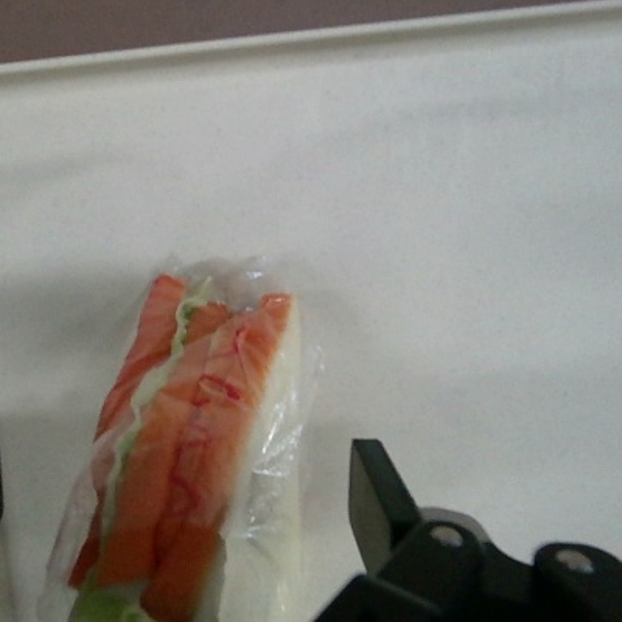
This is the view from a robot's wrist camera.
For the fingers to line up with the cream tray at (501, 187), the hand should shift 112 mm right.
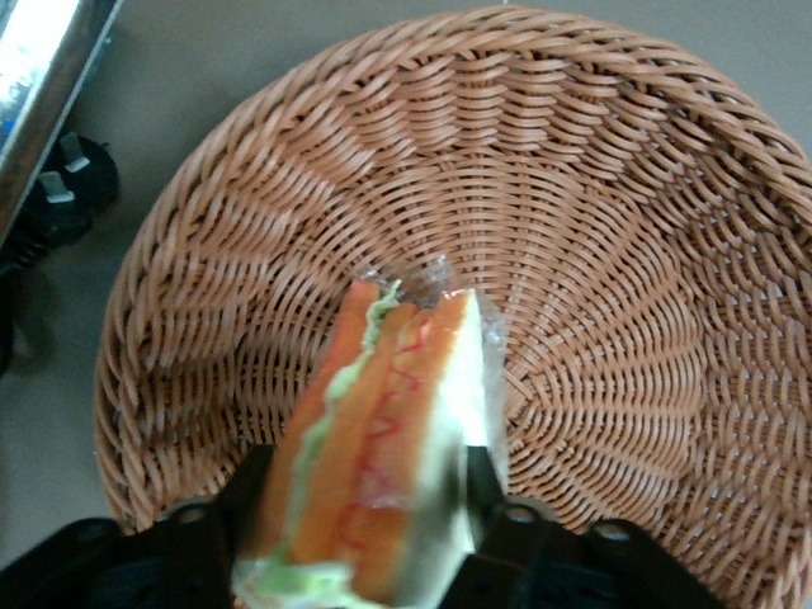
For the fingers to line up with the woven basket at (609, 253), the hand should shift 100 mm right.
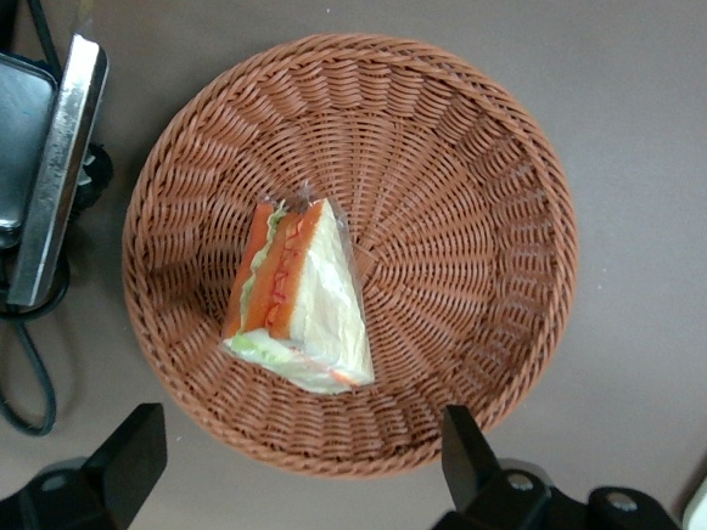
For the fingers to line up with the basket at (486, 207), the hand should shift 117 mm right.
